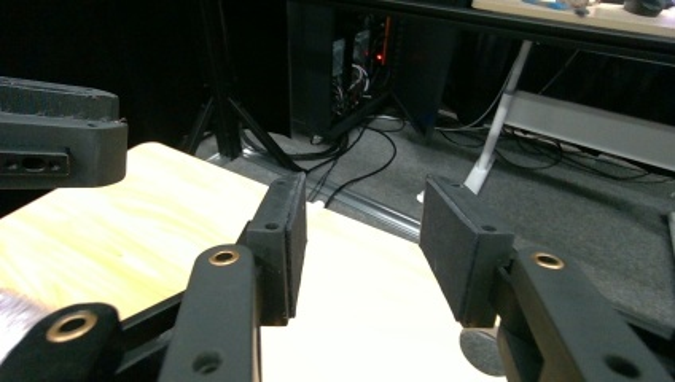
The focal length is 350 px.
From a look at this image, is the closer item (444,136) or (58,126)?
(58,126)

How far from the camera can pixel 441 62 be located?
4.403 ft

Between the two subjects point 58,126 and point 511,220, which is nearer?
point 58,126

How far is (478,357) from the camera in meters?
0.299

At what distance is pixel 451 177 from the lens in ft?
5.053

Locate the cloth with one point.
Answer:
(8,317)

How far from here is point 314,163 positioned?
159.6 centimetres

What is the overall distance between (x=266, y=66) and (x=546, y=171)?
1.336 metres

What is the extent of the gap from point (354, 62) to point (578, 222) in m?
1.203

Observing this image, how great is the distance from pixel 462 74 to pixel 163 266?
1.778 m

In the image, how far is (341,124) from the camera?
169.6cm

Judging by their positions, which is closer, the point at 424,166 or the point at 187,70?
the point at 187,70

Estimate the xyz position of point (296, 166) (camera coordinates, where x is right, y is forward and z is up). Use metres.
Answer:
(-0.175, 1.522, 0.107)

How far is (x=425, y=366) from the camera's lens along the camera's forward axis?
292 mm

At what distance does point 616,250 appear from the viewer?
1.226 metres

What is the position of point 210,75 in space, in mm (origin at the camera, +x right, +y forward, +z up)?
(-484, 1326, 443)

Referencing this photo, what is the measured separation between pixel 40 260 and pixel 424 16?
2.881 feet

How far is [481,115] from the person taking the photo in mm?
1782
